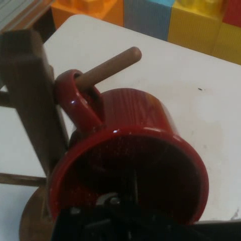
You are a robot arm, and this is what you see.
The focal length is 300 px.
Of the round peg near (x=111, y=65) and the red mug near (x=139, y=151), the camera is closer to the round peg.
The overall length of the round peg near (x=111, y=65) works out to 2 inches.
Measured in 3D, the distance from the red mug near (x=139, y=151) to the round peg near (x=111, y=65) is 3 inches.
